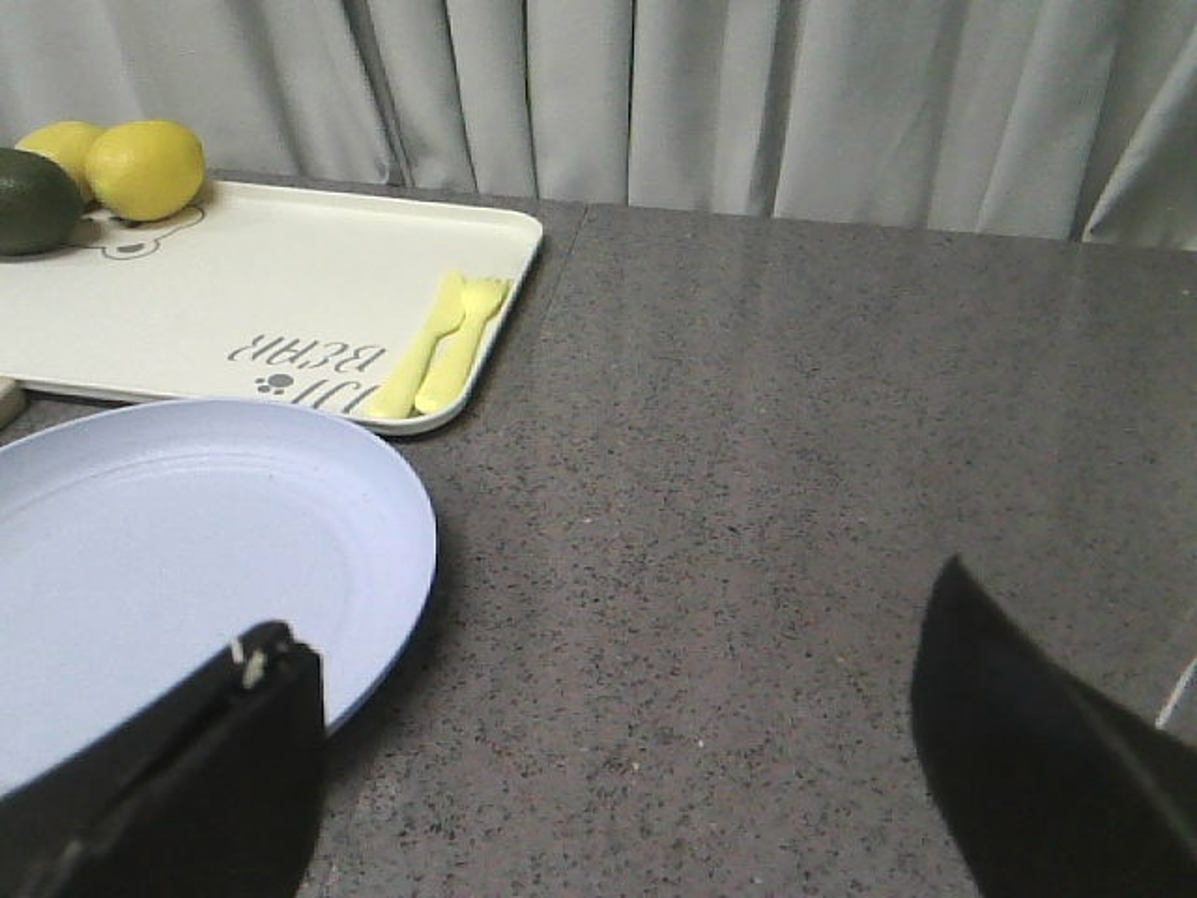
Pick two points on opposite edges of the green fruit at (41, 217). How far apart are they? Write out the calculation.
Actual size ≈ 6.1 cm
Edge pixels: (41, 156), (41, 251)
Size in pixels = 251 - 156 = 95 px
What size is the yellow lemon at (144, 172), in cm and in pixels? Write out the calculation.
Actual size ≈ 6.5 cm
Edge pixels: (144, 122), (144, 219)
Size in pixels = 219 - 122 = 97 px
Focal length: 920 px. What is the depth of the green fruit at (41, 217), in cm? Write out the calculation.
Distance = focal length * actual size / size in pixels = 920 * 6.1 / 95 = 59.1 cm
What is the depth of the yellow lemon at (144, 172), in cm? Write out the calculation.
Distance = focal length * actual size / size in pixels = 920 * 6.5 / 97 = 61.6 cm
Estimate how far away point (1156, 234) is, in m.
0.688
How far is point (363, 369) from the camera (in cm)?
51.8
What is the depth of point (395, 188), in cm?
73.6
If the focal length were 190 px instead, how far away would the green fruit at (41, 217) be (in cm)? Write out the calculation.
Distance = focal length * actual size / size in pixels = 190 * 6.1 / 95 = 12.2 cm
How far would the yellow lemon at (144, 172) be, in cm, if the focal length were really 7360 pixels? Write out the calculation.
Distance = focal length * actual size / size in pixels = 7360 * 6.5 / 97 = 493.2 cm
